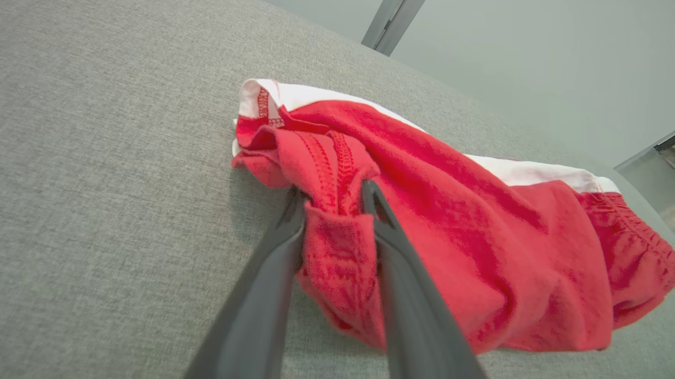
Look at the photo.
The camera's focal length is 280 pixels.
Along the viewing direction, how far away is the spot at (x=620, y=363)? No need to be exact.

0.21 metres

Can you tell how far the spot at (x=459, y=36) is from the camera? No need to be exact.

0.61 metres

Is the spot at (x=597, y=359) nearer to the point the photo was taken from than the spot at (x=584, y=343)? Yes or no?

no

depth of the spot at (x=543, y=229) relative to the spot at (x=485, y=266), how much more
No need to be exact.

0.05 metres

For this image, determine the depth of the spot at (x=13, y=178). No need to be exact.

0.11 metres

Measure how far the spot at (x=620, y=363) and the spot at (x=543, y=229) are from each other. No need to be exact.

0.13 metres

